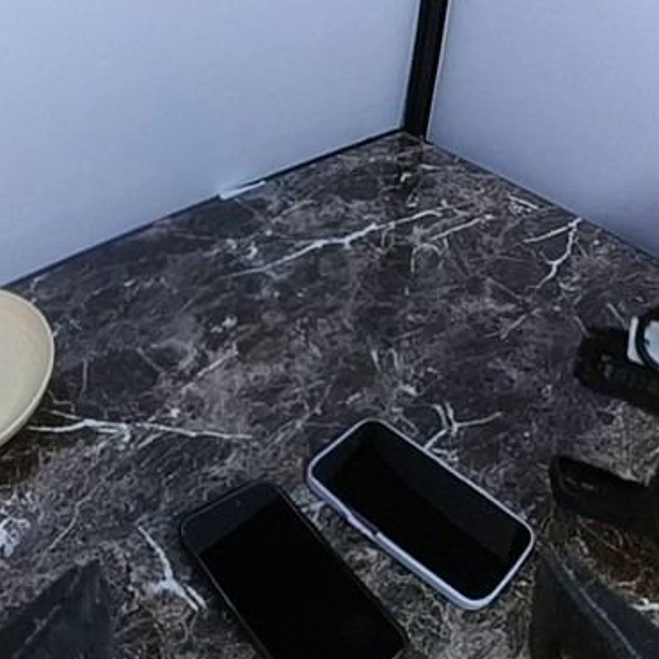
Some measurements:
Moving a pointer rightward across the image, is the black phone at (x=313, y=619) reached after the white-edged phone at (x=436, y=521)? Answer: no
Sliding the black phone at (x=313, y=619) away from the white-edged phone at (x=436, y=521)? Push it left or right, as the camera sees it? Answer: left
